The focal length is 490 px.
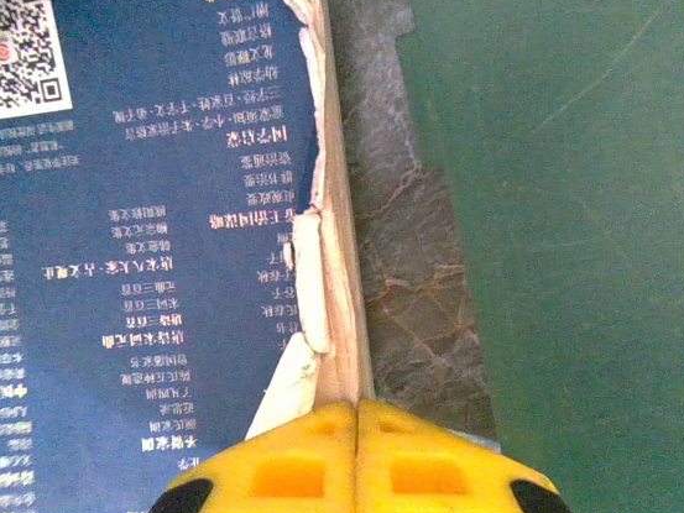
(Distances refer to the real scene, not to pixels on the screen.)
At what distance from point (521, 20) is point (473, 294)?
48mm

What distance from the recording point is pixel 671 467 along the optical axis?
0.294 feet

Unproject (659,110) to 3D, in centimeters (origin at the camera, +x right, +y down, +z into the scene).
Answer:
(5.2, -2.4, 7.6)

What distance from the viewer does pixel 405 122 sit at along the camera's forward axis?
8.6 cm

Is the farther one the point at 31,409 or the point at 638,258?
the point at 31,409

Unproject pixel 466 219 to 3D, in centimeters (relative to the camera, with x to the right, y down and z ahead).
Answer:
(2.3, -0.7, 8.7)

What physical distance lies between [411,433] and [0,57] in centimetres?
10.5

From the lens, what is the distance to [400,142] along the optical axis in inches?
3.41

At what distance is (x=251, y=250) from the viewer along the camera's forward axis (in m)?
0.09

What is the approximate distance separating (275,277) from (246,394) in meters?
0.02

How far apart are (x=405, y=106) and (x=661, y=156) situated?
4.4cm

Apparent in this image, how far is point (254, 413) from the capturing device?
9.4 centimetres

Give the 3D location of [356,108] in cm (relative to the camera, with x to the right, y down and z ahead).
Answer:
(0.3, -2.7, 8.7)

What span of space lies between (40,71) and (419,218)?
79 millimetres

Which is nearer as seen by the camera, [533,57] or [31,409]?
[533,57]

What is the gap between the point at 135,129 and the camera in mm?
90

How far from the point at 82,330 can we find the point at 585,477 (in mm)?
105

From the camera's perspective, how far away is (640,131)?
77mm

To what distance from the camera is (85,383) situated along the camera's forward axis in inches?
3.98

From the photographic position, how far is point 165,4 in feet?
0.28
